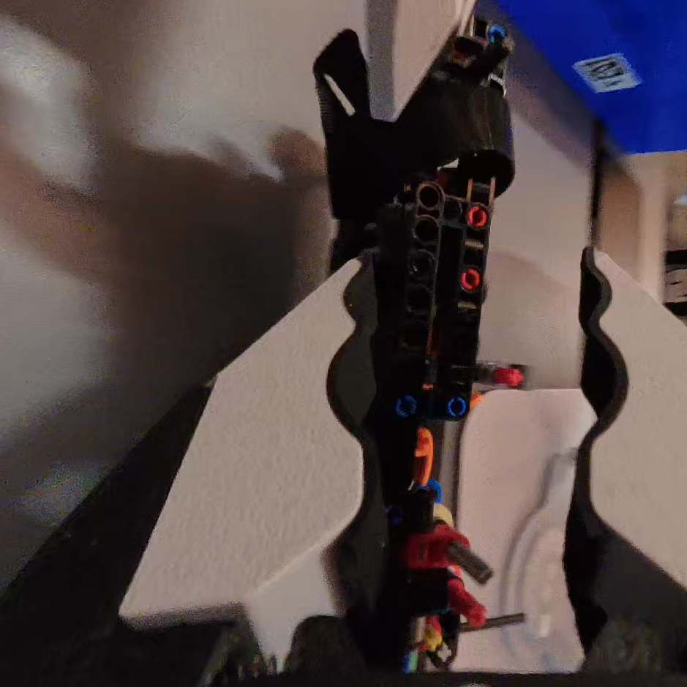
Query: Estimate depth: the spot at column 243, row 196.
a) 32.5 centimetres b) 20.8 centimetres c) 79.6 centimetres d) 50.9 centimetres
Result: b) 20.8 centimetres
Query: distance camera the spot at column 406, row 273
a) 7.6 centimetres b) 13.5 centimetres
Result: b) 13.5 centimetres
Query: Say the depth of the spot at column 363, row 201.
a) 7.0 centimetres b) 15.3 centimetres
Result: b) 15.3 centimetres
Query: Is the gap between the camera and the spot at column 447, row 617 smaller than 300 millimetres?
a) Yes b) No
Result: a) Yes
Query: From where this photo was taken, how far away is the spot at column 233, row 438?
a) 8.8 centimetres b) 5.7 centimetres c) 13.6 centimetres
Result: a) 8.8 centimetres
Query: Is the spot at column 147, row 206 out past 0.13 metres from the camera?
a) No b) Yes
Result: b) Yes
